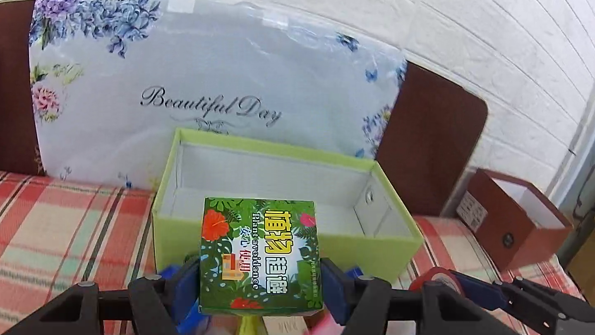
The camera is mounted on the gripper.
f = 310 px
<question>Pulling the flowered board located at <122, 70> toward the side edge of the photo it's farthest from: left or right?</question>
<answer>Right</answer>
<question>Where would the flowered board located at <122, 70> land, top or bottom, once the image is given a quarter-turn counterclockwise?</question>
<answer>Bottom</answer>
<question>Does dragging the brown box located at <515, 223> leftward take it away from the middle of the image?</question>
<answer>No</answer>
